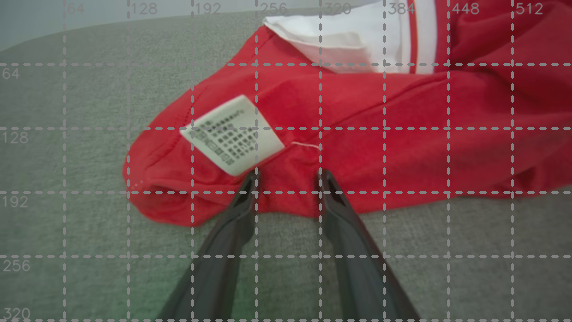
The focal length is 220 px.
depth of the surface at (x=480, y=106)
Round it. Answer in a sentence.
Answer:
From where the picture was taken, the surface at (x=480, y=106) is about 4 in away.
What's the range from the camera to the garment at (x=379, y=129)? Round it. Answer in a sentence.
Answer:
Seen from the camera, the garment at (x=379, y=129) lies at a depth of 4 in.
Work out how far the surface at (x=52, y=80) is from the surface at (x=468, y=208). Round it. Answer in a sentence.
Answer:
The estimated distance from the surface at (x=468, y=208) to the surface at (x=52, y=80) is 11 in.
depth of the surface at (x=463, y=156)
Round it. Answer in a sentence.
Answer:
The camera sees the surface at (x=463, y=156) at a depth of 4 in.
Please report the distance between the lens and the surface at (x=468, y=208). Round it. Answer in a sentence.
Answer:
From the viewpoint of this photo, the surface at (x=468, y=208) is 4 in away.
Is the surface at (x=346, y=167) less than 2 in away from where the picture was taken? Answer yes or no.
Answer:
No.
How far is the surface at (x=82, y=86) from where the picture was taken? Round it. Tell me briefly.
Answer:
The scene depth at the surface at (x=82, y=86) is 6 in.
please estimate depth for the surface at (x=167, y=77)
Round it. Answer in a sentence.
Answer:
The range from the camera to the surface at (x=167, y=77) is 6 in.
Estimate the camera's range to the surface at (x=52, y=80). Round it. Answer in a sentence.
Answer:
From the viewpoint of this photo, the surface at (x=52, y=80) is 6 in away.
